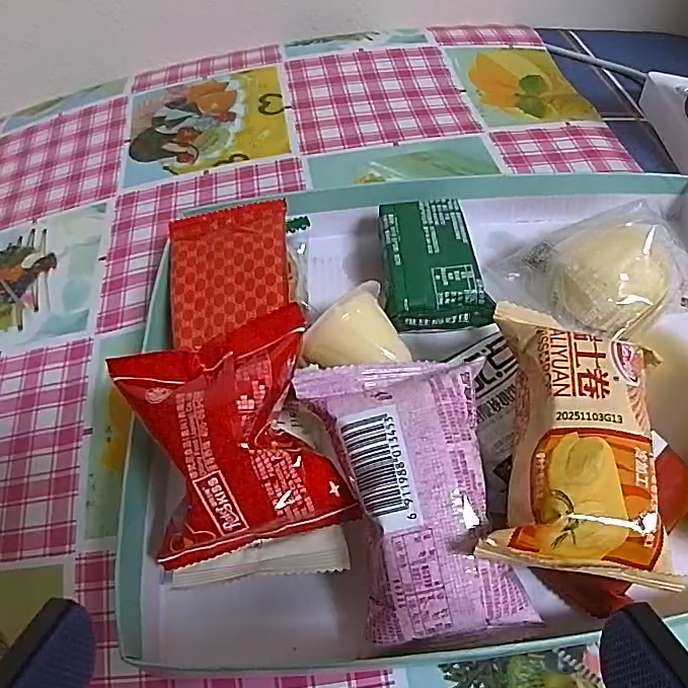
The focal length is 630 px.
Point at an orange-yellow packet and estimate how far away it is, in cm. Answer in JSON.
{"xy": [586, 460], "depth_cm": 17.4}
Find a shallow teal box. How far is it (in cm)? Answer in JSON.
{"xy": [132, 521], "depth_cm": 22.5}
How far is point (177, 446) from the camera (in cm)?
18.9
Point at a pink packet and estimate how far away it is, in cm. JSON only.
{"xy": [418, 490], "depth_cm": 19.3}
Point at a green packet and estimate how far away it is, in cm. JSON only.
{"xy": [431, 268], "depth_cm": 27.4}
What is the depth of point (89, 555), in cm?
24.6
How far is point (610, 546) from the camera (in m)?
0.170
